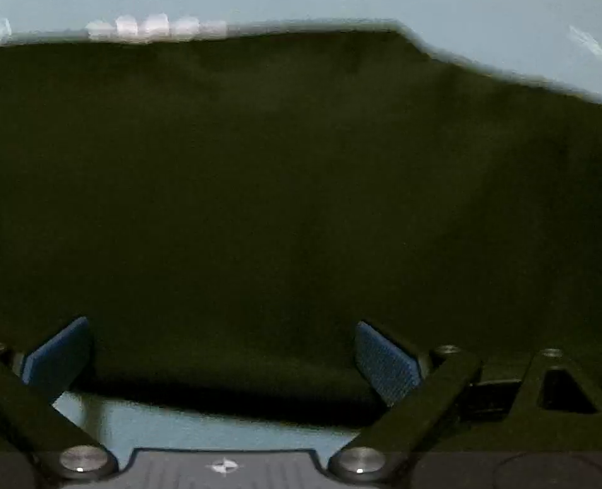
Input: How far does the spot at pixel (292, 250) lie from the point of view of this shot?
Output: 188mm
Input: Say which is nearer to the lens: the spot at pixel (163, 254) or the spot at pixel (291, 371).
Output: the spot at pixel (291, 371)
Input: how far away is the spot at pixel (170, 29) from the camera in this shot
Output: 323mm
